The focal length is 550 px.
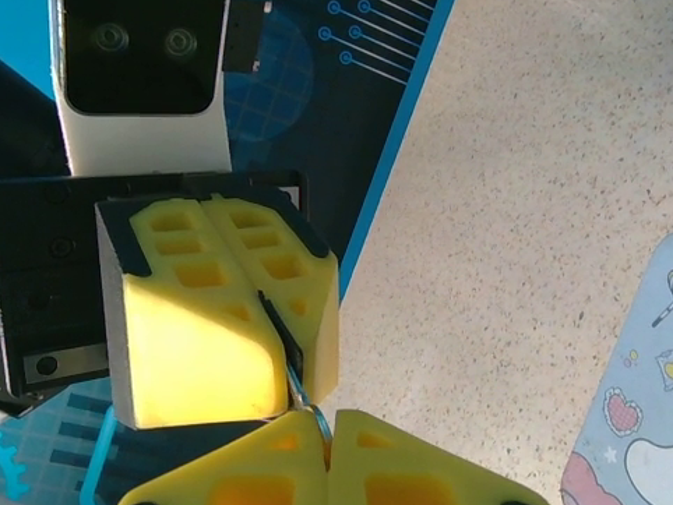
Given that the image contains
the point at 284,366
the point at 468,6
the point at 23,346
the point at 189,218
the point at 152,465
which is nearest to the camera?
the point at 284,366

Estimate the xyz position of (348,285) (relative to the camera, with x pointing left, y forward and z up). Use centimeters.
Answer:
(-1.6, 73.2, -4.3)

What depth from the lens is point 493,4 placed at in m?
0.59

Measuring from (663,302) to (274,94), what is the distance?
60.4cm

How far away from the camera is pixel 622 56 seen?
388 mm

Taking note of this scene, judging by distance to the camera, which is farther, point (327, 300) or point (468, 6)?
point (468, 6)

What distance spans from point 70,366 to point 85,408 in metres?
0.67

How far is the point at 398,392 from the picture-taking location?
20.97 inches

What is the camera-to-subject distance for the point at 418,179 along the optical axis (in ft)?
2.08

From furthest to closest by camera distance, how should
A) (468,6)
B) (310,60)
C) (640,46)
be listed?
(310,60) > (468,6) > (640,46)

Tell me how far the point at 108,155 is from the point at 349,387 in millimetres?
522

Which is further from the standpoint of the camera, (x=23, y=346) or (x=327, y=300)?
(x=23, y=346)

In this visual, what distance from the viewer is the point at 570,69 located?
43.8cm

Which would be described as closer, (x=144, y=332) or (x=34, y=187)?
(x=144, y=332)

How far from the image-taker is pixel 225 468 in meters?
0.07

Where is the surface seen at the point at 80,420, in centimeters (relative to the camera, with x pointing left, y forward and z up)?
(35.6, 75.0, -23.4)

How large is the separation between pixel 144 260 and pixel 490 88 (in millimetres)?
498

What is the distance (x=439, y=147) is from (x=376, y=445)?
1.832 feet

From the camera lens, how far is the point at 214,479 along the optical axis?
71 mm

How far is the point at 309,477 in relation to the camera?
0.07m

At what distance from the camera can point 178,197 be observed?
15.0 centimetres

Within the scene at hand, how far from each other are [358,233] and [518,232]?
36.6 centimetres

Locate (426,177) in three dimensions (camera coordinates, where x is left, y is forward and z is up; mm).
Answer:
(-101, 615, 84)
